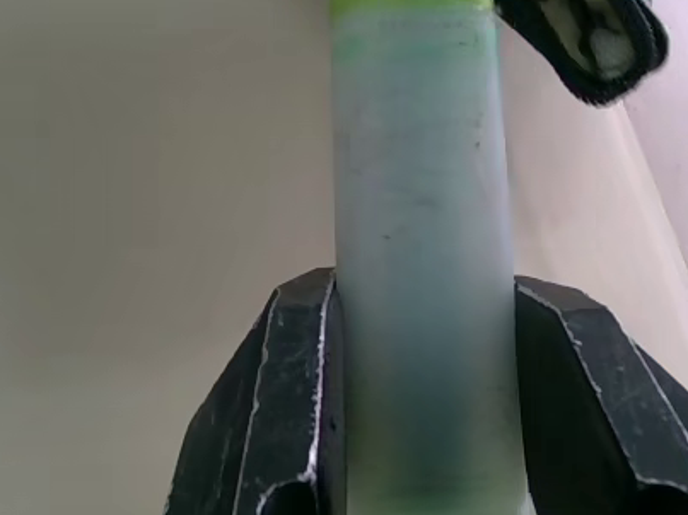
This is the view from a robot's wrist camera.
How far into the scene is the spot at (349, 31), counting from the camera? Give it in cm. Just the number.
9.0

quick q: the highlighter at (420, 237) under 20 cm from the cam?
Yes

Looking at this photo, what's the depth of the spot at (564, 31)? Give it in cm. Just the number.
13.7

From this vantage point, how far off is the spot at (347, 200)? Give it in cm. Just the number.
8.8

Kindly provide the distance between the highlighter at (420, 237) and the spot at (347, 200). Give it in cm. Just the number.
1.1

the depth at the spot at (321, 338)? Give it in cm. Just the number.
7.4

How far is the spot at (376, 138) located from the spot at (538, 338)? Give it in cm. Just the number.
3.2

